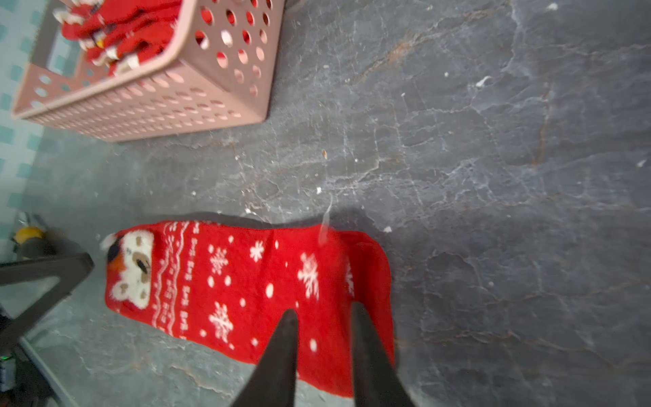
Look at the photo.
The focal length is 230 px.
The lateral offset of the snowflake sock @ 209,282 from the gripper fingertips is 3.3 inches to the left.
The forward offset of the snowflake sock @ 209,282 from the gripper's fingertips along the approach axis is 2.4 inches.
